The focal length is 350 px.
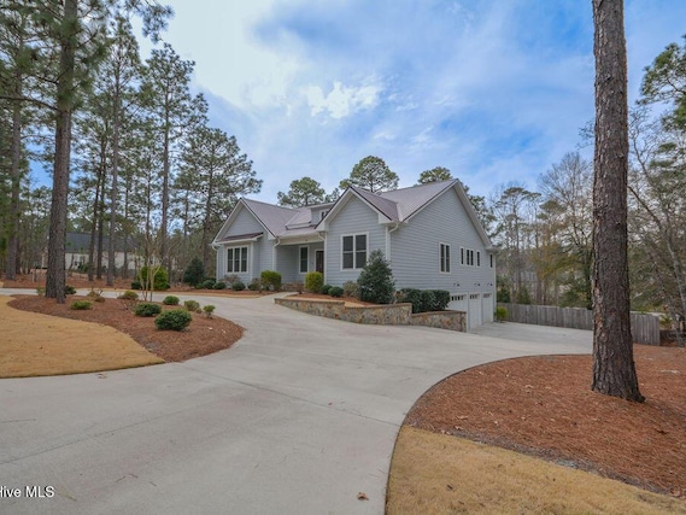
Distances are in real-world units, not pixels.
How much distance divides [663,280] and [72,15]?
56.1 ft

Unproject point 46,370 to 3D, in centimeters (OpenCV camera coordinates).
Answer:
(-423, 161, 481)

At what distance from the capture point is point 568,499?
2474mm

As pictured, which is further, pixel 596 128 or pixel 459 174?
pixel 459 174

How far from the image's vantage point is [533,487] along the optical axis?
2.60 metres

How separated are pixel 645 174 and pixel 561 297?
1803 centimetres

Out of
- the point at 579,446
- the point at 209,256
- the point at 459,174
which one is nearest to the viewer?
the point at 579,446

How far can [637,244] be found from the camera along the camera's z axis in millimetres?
13980

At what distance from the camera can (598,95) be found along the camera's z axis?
5.17 m

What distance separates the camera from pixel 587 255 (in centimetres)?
2364

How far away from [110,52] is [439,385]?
9.39 meters

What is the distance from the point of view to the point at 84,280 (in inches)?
994

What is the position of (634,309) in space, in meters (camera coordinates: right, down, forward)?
(14.85, 2.65, 18.61)

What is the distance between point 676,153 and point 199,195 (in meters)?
27.7

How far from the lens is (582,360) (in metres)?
7.71

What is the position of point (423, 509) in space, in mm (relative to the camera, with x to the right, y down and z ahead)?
(512, 1611, 2269)

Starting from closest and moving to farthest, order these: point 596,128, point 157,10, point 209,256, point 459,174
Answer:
point 596,128 → point 157,10 → point 459,174 → point 209,256

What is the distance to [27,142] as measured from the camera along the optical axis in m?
18.8

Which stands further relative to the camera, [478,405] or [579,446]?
[478,405]

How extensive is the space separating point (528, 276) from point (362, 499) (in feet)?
120

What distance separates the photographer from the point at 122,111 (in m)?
20.3

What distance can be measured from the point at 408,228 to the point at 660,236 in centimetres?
843

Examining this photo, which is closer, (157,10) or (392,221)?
(157,10)
